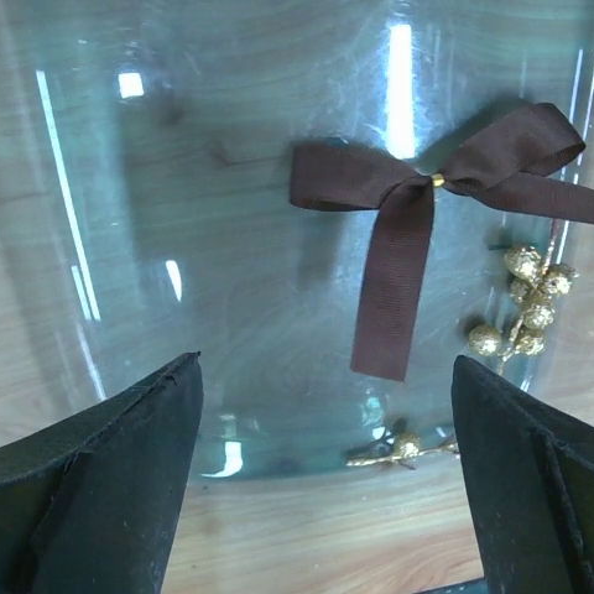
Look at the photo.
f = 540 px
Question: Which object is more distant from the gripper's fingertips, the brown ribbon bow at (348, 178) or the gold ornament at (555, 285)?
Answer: gold ornament

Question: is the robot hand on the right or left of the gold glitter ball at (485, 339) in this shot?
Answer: left

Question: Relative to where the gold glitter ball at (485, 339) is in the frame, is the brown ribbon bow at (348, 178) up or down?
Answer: up

